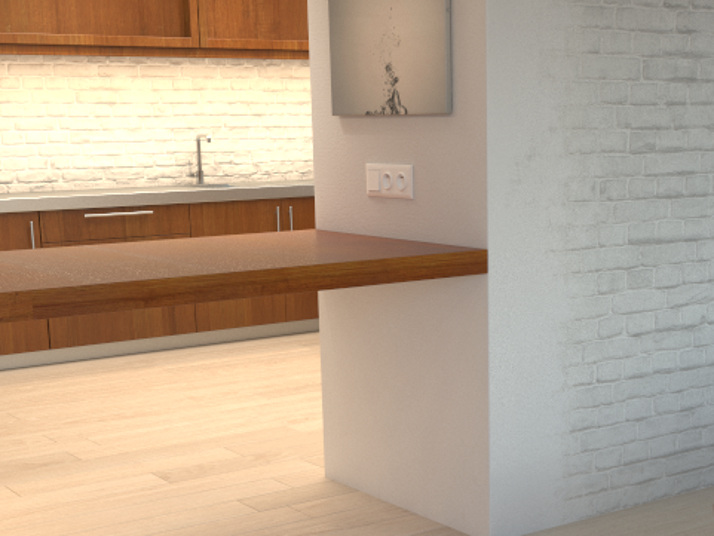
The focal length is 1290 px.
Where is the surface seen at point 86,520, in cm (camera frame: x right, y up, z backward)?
(-90, -85, -435)

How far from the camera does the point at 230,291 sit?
134 inches

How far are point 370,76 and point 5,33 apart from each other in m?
3.45

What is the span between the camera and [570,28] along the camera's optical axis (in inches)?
156

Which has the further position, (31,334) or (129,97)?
(129,97)

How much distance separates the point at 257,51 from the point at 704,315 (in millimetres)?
4203

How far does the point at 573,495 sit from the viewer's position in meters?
4.13

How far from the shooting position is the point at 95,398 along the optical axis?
6.32 meters

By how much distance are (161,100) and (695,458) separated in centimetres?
465

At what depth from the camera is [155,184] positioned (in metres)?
8.11

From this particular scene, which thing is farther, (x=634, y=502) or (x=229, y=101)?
(x=229, y=101)

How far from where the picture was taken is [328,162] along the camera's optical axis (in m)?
4.58

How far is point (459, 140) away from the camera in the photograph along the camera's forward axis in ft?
12.9

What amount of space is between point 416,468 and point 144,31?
13.5 ft

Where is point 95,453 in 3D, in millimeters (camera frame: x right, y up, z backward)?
(-1050, -751, -5254)

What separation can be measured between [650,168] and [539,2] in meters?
0.69

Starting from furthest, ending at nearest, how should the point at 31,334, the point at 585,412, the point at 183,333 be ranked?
the point at 183,333 > the point at 31,334 > the point at 585,412

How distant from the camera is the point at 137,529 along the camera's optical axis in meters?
4.23

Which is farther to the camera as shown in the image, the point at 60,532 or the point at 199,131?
the point at 199,131

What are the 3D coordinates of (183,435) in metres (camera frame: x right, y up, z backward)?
(-0.73, -0.71, -5.51)

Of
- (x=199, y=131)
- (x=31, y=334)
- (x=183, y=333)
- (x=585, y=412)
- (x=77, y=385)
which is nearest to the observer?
(x=585, y=412)

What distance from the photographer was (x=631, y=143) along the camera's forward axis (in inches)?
163

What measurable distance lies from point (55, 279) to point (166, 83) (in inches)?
194
